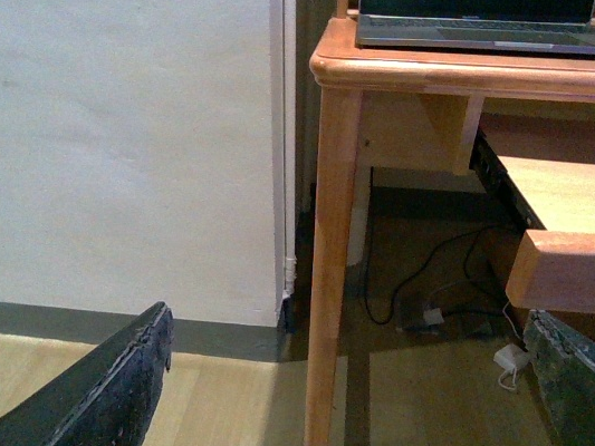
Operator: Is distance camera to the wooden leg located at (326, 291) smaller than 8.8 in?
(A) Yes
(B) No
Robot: B
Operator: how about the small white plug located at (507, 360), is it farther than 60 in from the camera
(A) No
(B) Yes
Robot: A
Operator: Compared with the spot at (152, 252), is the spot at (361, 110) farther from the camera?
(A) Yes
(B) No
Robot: B
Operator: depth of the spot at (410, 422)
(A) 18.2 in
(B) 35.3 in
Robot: B
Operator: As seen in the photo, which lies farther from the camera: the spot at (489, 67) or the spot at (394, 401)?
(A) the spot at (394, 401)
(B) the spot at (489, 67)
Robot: A
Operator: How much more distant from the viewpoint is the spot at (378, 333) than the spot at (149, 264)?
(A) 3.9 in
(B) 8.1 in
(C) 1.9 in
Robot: B
